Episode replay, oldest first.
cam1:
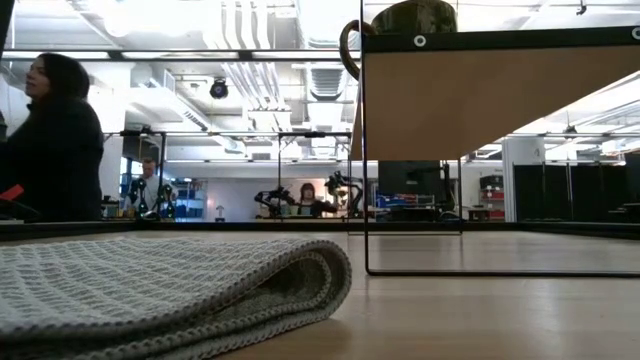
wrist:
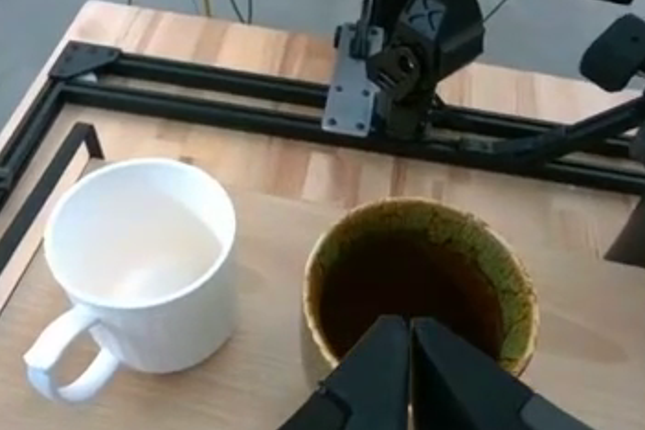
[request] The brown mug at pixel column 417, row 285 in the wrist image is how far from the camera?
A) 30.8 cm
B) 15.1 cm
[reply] A
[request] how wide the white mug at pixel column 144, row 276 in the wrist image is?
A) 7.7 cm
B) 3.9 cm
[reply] A
